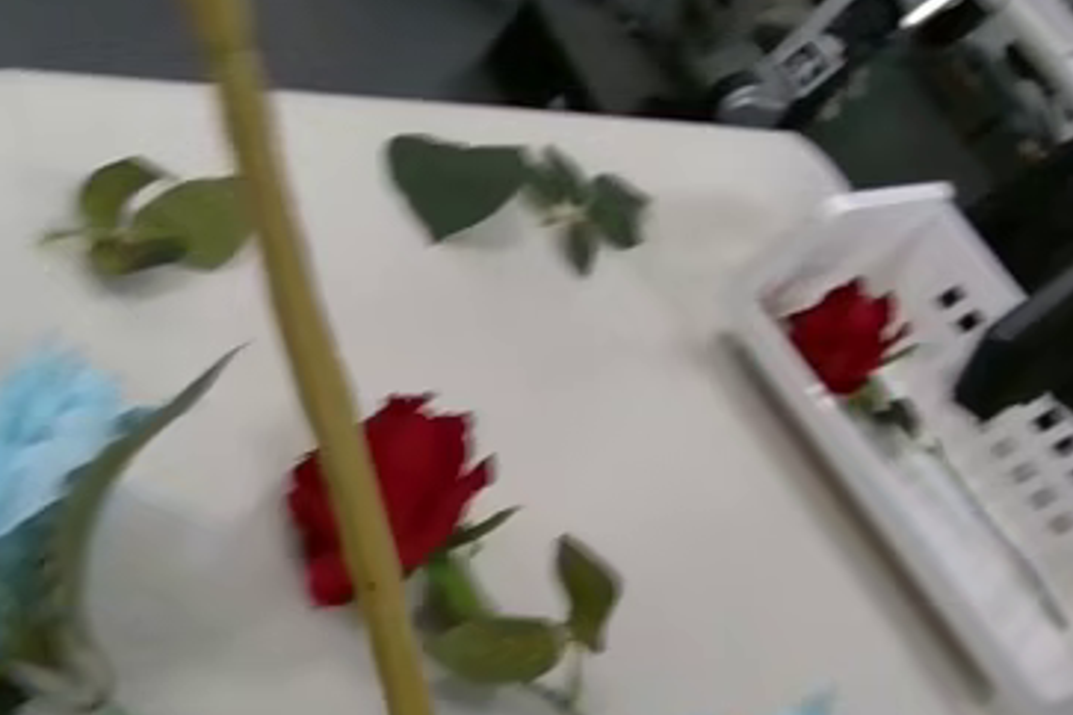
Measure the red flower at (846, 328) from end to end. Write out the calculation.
Actual size ≈ 6.0 cm
Edge pixels: (819, 301), (879, 362)
Apparent size = sqrt((879 - 819)^2 + (362 - 301)^2) = 86 px
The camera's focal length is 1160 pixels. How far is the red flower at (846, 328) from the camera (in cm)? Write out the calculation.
Depth = focal length * actual size / apparent size = 1160 * 6.0 / 86 = 80.9 cm
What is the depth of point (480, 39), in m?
2.682
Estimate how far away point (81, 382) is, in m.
0.353
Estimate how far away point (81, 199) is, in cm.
50.6
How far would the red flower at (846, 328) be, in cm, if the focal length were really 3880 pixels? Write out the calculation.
Depth = focal length * actual size / apparent size = 3880 * 6.0 / 86 = 270.7 cm
